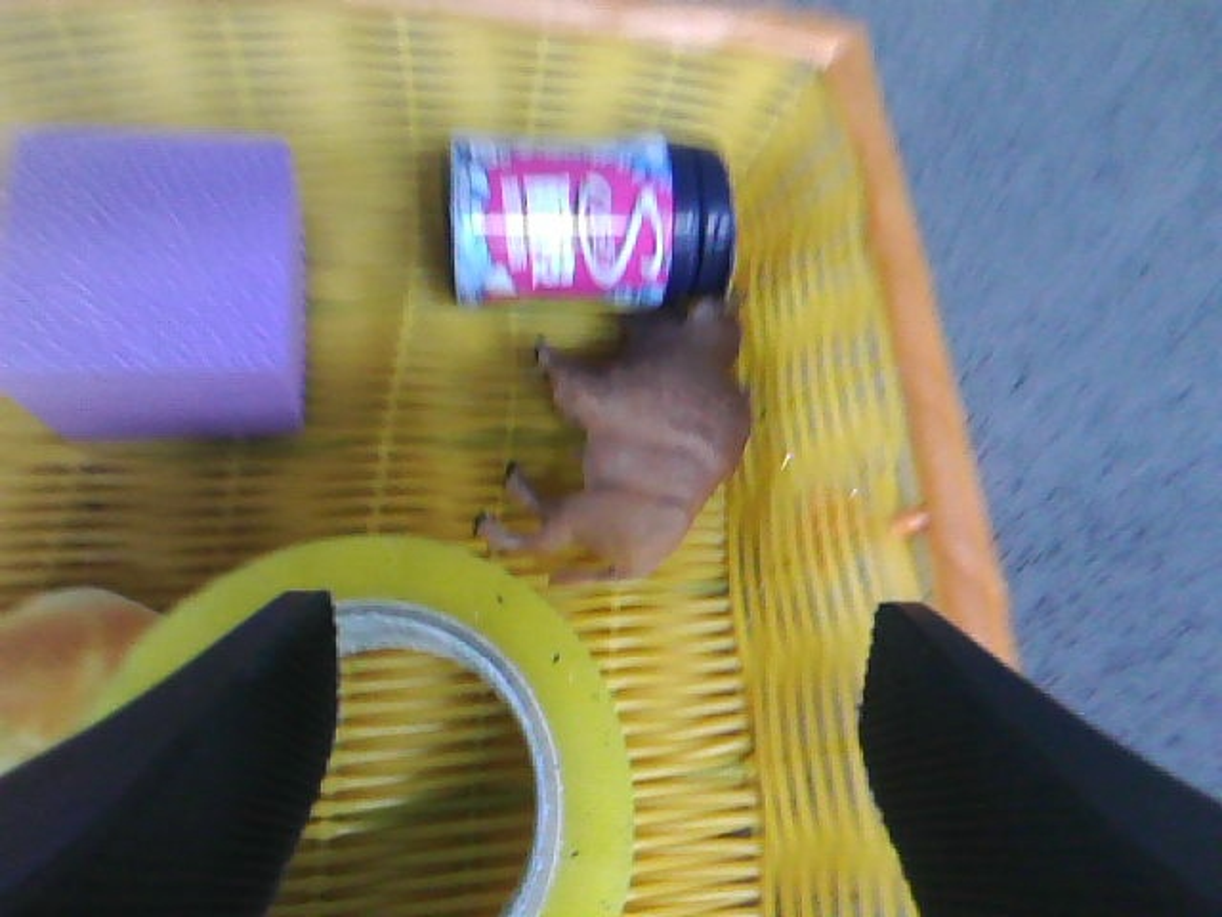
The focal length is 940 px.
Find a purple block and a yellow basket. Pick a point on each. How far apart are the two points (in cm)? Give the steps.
Purple block: at (155, 272), depth ≈ 21.1 cm
Yellow basket: at (732, 654), depth ≈ 26.3 cm
Difference across the image ≈ 16.7 cm
Depth difference = 26.3 − 21.1 = 5.2 cm
Distance = √(difference across the image² + depth difference²) = √(16.7² + 5.2²) = 17.5 cm
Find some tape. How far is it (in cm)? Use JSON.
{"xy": [409, 593], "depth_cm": 20.6}
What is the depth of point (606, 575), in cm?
25.2
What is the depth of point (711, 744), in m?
0.253
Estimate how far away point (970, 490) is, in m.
0.222
